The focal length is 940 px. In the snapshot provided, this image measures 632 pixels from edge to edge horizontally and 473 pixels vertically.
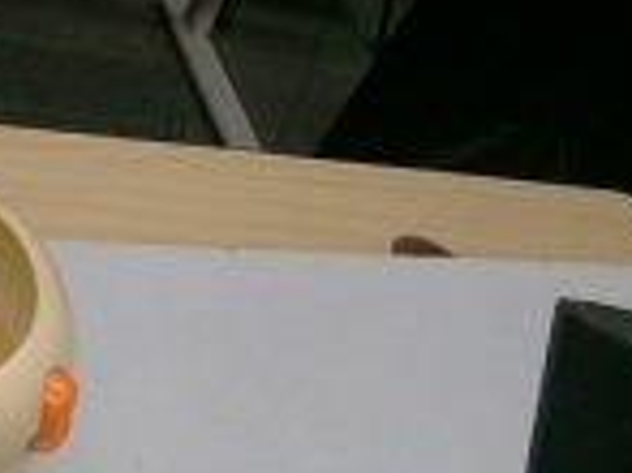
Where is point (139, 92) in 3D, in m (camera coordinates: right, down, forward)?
(-0.306, -0.248, 1.617)

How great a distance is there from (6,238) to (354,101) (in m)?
1.332

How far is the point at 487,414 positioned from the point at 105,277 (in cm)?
18.0

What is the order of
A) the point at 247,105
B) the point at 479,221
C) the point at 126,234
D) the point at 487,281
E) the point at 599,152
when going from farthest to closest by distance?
the point at 247,105 → the point at 599,152 → the point at 479,221 → the point at 487,281 → the point at 126,234

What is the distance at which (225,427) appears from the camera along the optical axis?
34.6 centimetres

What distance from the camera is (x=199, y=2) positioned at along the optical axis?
5.672ft

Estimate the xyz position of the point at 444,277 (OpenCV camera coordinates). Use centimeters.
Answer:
(6.2, 2.1, 48.9)

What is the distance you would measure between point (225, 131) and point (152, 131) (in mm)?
124

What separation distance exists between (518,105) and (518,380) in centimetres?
106.6

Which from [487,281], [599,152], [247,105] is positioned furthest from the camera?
[247,105]

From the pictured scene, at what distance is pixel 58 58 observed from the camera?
1.575 m

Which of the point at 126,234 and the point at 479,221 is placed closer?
the point at 126,234

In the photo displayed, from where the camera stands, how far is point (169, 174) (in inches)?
18.88

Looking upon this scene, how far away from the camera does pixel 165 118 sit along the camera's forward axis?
1597 mm

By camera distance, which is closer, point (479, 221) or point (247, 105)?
point (479, 221)

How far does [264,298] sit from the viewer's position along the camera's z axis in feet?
1.352

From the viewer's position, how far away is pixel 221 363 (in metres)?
0.370

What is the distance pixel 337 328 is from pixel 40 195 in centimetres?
14.8

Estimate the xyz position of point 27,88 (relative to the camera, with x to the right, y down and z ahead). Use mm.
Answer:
(-462, -241, 1478)

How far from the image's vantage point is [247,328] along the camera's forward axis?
0.392 m

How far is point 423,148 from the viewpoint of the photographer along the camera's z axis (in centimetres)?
148.0

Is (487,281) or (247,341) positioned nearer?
(247,341)

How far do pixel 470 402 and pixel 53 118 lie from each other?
1163 mm
